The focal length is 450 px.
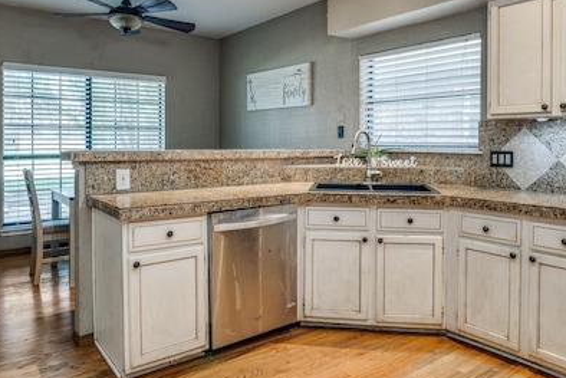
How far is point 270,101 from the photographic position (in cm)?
531

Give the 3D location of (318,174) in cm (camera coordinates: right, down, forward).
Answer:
(28, -12, 349)

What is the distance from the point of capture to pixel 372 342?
2779 mm

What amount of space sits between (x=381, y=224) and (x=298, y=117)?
242cm

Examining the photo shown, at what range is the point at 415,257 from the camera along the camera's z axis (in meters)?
2.78

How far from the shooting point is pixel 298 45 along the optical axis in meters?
4.86

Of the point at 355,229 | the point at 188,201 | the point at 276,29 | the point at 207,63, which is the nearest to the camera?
the point at 188,201

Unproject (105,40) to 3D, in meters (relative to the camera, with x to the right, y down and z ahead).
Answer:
(-2.13, -1.79, 5.31)

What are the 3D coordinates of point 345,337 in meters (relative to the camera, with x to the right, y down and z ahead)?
(0.39, 0.91, 2.86)

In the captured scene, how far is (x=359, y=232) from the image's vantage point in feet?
9.31

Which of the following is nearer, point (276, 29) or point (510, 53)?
point (510, 53)

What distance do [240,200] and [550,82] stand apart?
1.87m

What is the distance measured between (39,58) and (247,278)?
12.8ft

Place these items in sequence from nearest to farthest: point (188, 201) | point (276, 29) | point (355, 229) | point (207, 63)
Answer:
point (188, 201), point (355, 229), point (276, 29), point (207, 63)

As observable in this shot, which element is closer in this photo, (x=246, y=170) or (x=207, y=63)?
(x=246, y=170)

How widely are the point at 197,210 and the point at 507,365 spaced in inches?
73.9

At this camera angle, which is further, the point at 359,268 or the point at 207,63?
the point at 207,63

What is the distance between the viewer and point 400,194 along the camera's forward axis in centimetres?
275

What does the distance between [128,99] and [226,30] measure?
5.06 feet

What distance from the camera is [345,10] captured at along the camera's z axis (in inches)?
143

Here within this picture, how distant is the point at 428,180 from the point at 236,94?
10.9 ft

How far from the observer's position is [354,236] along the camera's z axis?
2845 mm

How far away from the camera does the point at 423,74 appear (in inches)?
141
